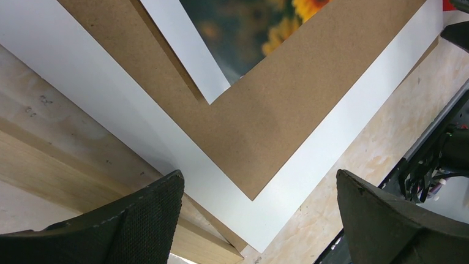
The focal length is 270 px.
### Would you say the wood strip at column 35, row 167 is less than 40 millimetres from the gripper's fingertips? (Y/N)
N

